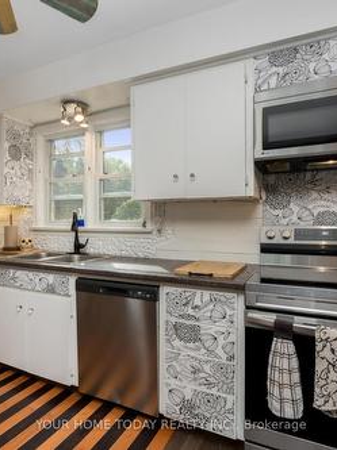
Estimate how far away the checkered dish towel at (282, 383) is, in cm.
125.9
